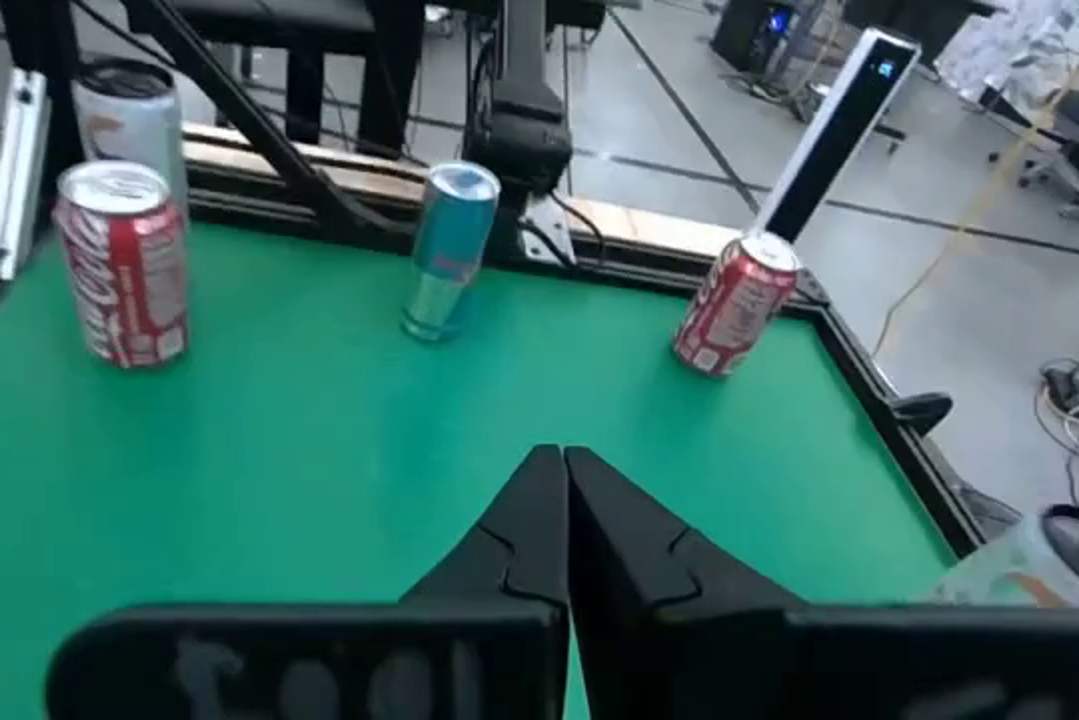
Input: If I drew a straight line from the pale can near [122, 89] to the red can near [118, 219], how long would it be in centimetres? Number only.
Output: 9.6
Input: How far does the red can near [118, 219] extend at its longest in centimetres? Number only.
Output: 12.9
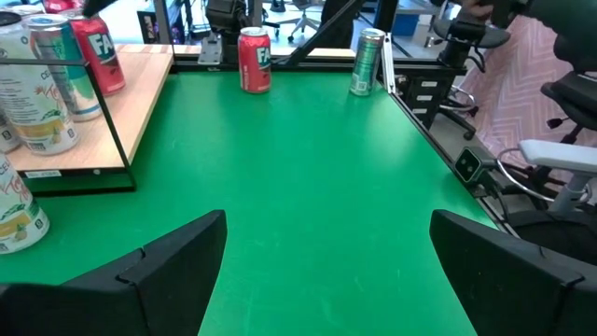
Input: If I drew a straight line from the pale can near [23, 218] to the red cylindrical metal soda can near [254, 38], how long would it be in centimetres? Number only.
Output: 45.7
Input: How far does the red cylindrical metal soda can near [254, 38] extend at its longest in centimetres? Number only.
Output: 12.9
